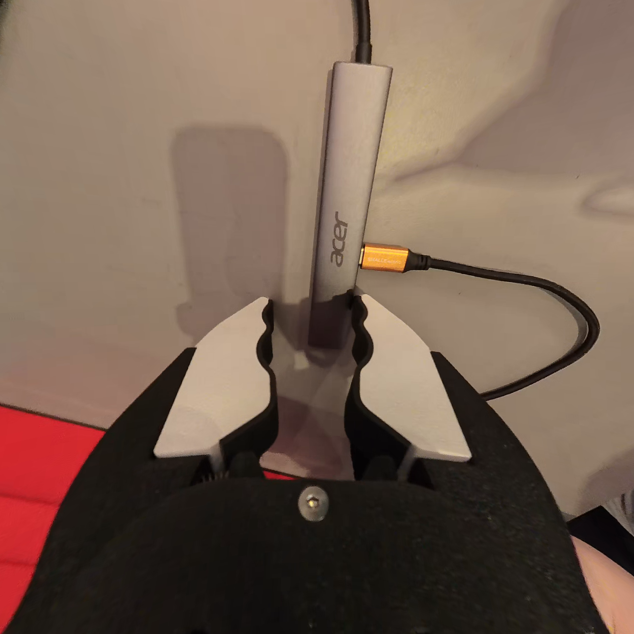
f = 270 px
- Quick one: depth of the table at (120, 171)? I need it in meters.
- Close to 0.114m.
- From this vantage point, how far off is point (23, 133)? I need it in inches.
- Approximately 4.2in.
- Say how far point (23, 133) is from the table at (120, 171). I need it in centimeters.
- I'd say 3.7cm.
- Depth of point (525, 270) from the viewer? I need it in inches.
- Around 5.4in.
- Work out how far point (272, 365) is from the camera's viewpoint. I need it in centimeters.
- Its depth is about 16.7cm.
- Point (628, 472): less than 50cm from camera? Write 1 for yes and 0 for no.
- 1
